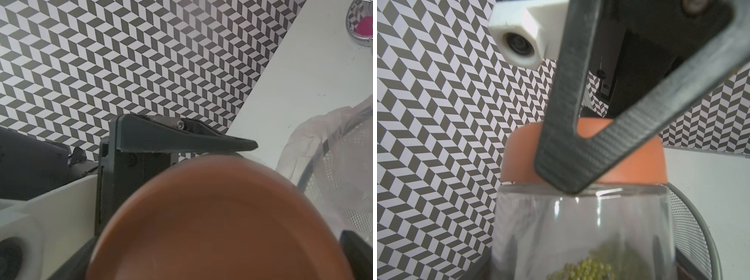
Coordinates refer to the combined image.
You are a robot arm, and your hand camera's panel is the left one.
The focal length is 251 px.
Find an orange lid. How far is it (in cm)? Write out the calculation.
Position in the image: (217, 239)
Edges: (99, 237), (334, 237)
Apparent size = 334 − 99 = 235 px
Actual size ≈ 7.0 cm
Depth = focal length × actual size / apparent size = 251 × 7.0 / 235 = 7.5 cm
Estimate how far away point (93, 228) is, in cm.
15.8
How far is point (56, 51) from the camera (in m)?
0.57
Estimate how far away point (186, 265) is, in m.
0.08
